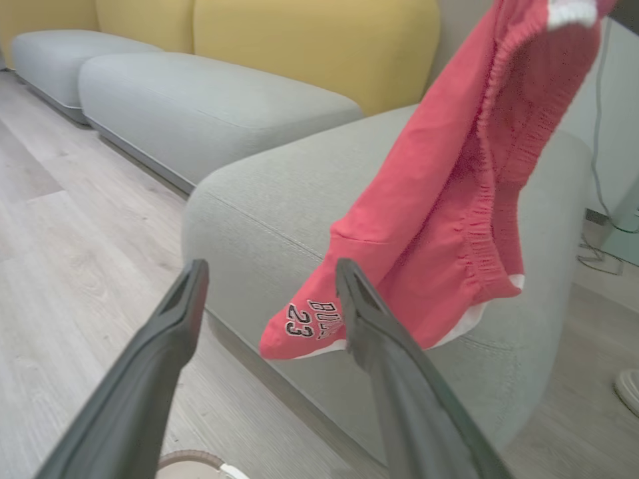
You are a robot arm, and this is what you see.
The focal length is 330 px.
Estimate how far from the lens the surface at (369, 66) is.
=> Its depth is about 1.078 m.
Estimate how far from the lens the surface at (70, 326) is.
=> Its depth is about 0.631 m.
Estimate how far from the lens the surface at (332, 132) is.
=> Its depth is about 0.752 m.
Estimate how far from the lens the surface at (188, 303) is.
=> Its depth is about 0.087 m.
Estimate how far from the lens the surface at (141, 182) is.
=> Its depth is about 1.142 m.
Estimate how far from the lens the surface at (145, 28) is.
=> Its depth is about 1.788 m.
